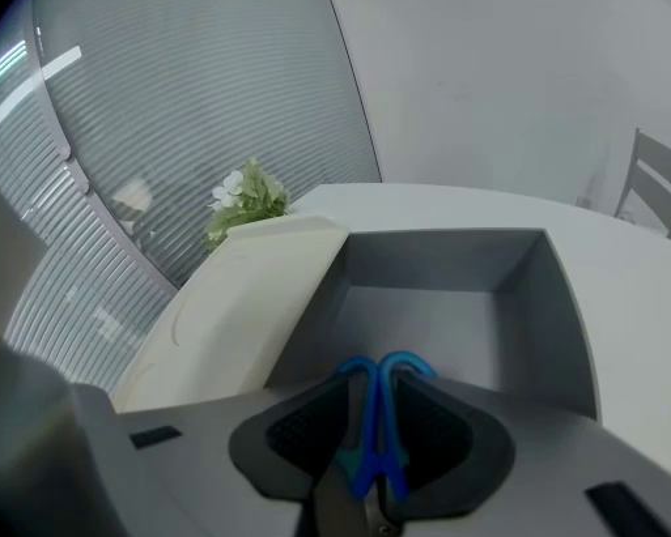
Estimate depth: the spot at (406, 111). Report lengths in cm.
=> 83.7 centimetres.
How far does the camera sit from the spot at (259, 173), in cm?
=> 27.7 centimetres.
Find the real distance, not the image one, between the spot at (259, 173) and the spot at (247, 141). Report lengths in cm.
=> 46.4 centimetres.
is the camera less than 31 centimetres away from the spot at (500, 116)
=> No.
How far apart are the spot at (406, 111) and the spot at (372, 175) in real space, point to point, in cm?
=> 40.8 centimetres.
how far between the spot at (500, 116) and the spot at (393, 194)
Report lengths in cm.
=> 89.1 centimetres.
